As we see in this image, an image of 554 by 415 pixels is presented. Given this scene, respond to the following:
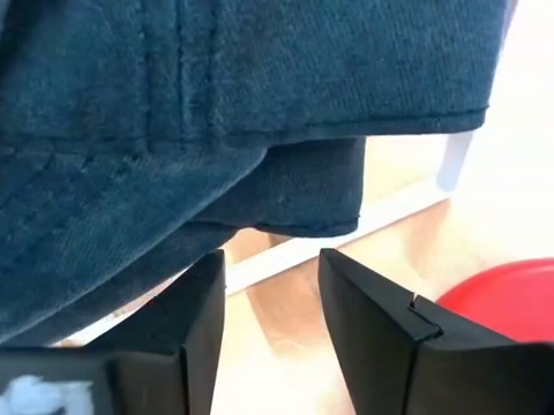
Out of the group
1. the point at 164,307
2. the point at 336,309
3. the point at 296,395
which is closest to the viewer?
the point at 164,307

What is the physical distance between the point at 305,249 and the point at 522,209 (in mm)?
116

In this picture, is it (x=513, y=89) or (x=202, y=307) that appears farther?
(x=513, y=89)

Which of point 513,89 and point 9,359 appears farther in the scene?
point 513,89

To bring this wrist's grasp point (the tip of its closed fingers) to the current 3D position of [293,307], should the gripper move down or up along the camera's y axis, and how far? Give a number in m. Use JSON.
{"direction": "down", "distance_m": 0.039}

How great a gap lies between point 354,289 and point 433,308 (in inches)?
0.62

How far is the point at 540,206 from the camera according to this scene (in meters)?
0.20

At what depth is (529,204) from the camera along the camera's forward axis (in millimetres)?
207

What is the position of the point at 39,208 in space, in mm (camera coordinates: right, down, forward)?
(-52, 0, 77)

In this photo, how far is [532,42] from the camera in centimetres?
24.8

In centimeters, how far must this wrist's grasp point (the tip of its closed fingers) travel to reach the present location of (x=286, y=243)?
12.2

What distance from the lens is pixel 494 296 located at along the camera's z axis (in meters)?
0.19

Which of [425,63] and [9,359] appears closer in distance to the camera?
[9,359]

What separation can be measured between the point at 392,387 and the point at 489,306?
144mm

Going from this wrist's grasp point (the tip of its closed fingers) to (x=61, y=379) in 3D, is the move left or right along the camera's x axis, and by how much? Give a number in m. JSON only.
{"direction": "left", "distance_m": 0.020}

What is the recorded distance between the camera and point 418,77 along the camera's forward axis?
7.2 cm

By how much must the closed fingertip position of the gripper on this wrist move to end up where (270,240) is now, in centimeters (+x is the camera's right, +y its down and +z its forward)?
(-0.5, 0.3, 12.6)

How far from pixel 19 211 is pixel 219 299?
0.05 meters

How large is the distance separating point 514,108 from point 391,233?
0.10 m

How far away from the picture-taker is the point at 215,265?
92 millimetres

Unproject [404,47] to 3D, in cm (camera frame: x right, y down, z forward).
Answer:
(2.3, -2.9, 7.0)

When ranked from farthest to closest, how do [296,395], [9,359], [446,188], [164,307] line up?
[446,188]
[296,395]
[164,307]
[9,359]

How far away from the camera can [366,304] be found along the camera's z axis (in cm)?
7.9

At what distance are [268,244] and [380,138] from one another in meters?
0.10

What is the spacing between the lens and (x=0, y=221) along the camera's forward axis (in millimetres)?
78

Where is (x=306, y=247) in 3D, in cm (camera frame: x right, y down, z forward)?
(1.7, 2.4, 22.7)

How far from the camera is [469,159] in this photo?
0.23 m
